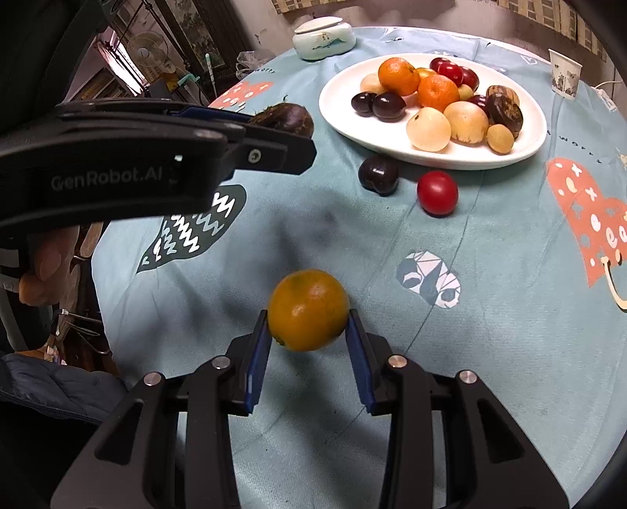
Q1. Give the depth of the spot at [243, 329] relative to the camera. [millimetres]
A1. The spot at [243, 329] sits about 165 mm away.

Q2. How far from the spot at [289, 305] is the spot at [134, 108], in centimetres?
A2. Around 12.3 cm.

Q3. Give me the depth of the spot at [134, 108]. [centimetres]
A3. Around 7.6 cm.

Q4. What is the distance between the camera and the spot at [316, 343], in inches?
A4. Close to 4.0 in.

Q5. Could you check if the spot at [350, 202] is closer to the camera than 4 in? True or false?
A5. False.

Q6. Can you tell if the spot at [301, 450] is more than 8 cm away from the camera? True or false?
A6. True.

